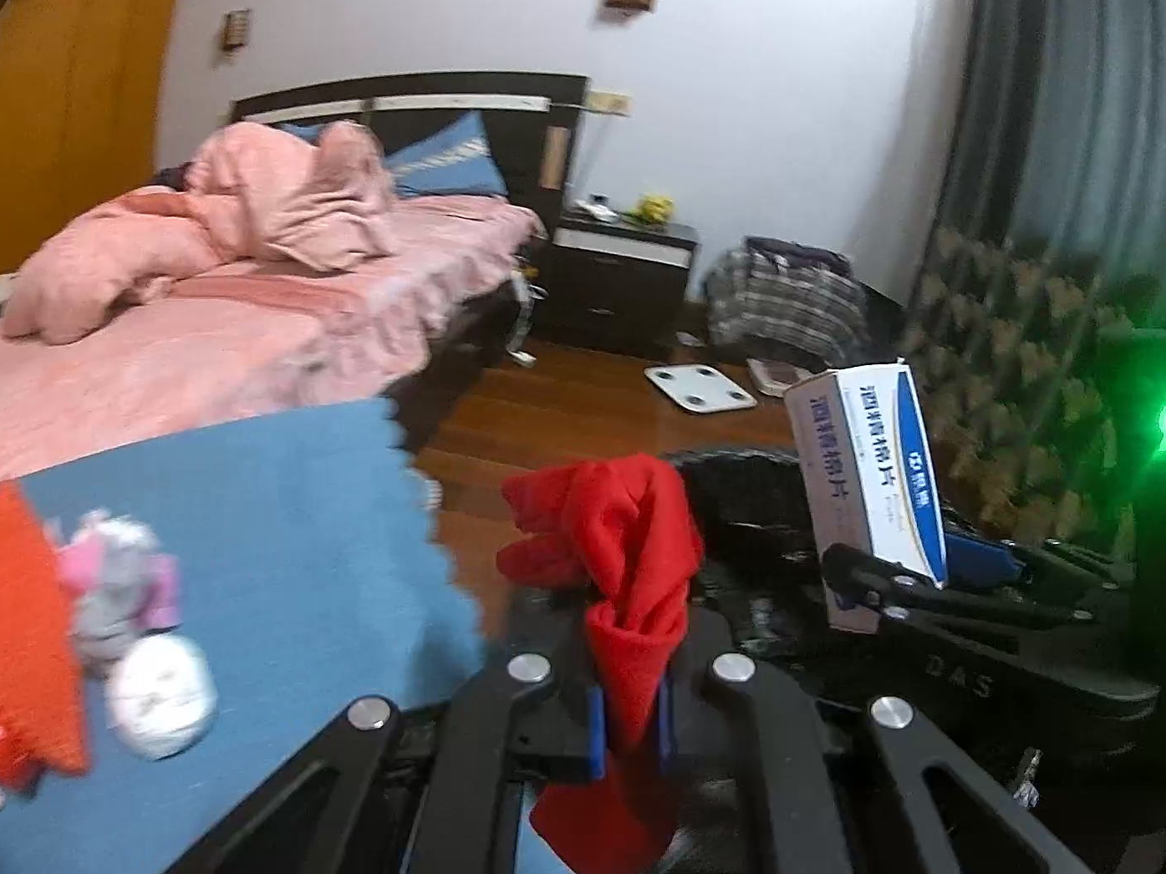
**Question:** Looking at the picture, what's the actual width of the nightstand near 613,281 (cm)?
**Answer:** 51.8 cm

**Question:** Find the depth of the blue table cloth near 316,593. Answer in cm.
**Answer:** 23.8 cm

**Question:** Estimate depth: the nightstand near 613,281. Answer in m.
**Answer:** 1.735 m

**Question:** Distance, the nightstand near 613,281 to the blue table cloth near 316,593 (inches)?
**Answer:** 64.6 in

